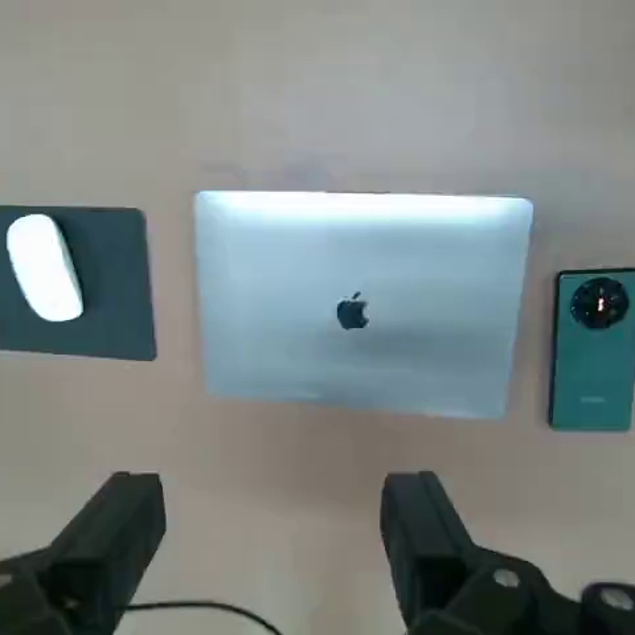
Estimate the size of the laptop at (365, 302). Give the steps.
Physical span ≈ 31.1 cm
Opposite edges: (199, 297), (519, 308)
Span in the image = √((519 - 199)² + (308 - 297)²) = 320 px
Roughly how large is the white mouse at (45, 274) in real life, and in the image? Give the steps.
Physical span ≈ 11.3 cm
Opposite edges: (26, 215), (61, 321)
Span in the image = √((61 - 26)² + (321 - 215)²) = 112 px
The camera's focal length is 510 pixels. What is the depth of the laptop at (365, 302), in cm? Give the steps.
Depth = focal length · physical span / span in the image = 510 · 31.1 / 320 = 49.6 cm
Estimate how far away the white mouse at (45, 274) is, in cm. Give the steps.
Depth = focal length · physical span / span in the image = 510 · 11.3 / 112 = 51.5 cm
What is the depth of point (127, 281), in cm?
53.7
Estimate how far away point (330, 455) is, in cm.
56.0
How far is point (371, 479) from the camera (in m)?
0.560
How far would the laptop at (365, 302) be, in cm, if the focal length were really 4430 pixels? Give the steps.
Depth = focal length · physical span / span in the image = 4430 · 31.1 / 320 = 430.5 cm
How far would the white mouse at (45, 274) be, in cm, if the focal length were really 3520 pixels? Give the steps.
Depth = focal length · physical span / span in the image = 3520 · 11.3 / 112 = 355.1 cm
